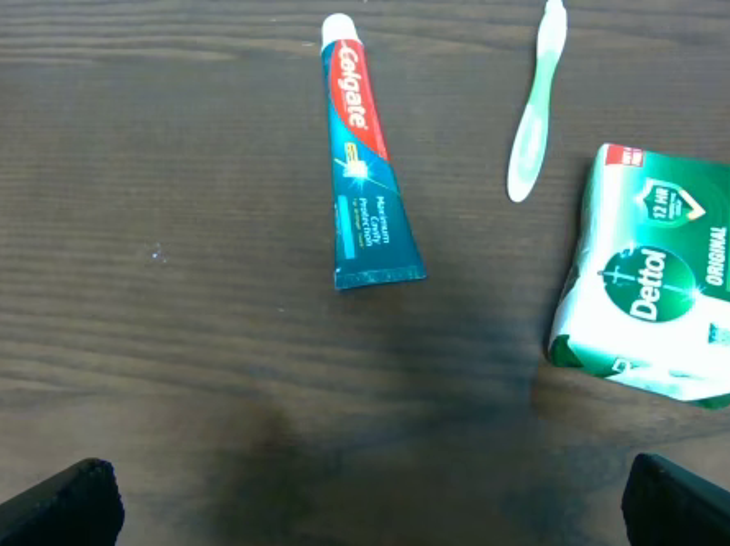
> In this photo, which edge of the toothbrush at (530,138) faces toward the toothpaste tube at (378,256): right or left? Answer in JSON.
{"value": "left"}
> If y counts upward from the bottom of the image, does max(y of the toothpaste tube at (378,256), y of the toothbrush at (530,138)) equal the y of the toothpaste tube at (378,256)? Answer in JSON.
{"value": "no"}
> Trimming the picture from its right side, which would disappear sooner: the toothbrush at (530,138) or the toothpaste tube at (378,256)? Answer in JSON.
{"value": "the toothbrush"}
